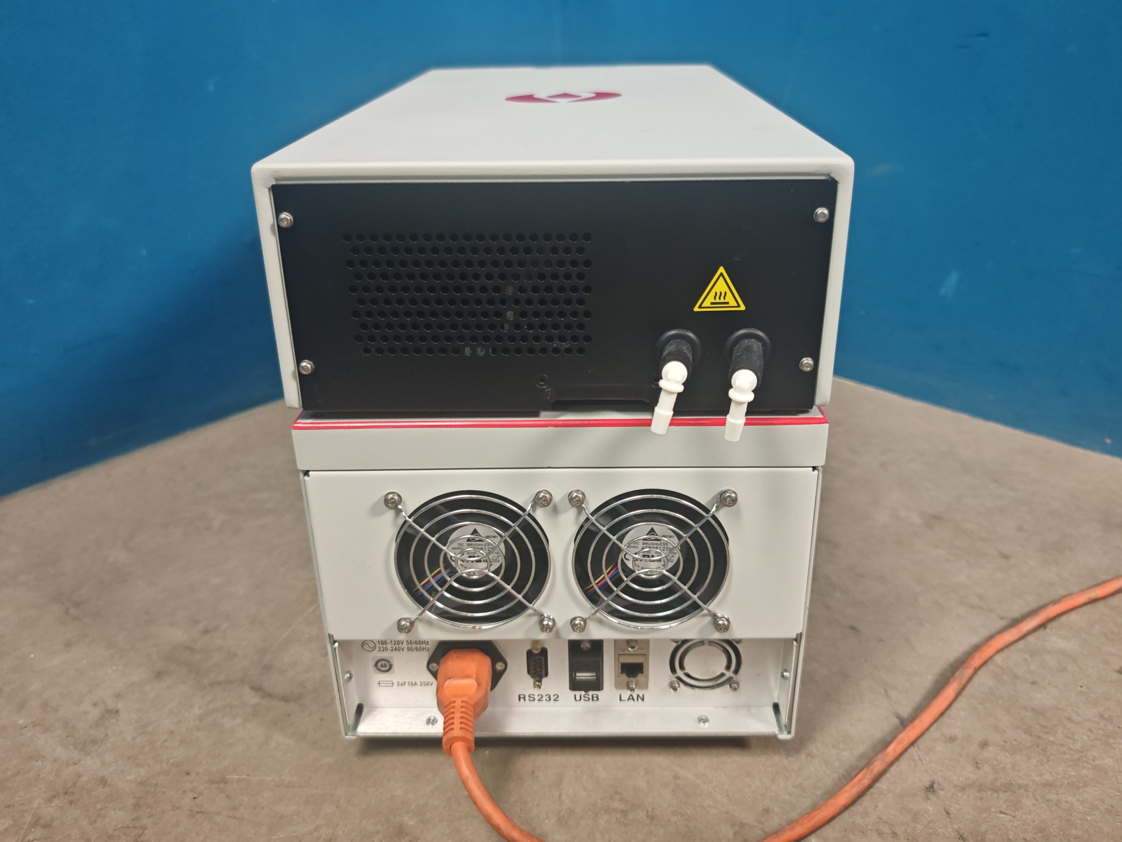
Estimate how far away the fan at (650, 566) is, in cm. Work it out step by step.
Edges: (573, 558), (728, 558)
Actual size ≈ 7.7 cm
Apparent size = 728 − 573 = 155 px
Focal length ≈ 870 px
Depth = focal length × actual size ÷ apparent size = 870 × 7.7 ÷ 155 = 43.2 cm
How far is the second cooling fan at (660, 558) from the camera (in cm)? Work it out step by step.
Edges: (573, 557), (729, 557)
Actual size ≈ 7.8 cm
Apparent size = 729 − 573 = 156 px
Depth = focal length × actual size ÷ apparent size = 870 × 7.8 ÷ 156 = 43.5 cm
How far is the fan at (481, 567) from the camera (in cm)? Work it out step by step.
Edges: (395, 559), (549, 559)
Actual size ≈ 7.8 cm
Apparent size = 549 − 395 = 154 px
Depth = focal length × actual size ÷ apparent size = 870 × 7.8 ÷ 154 = 44.1 cm
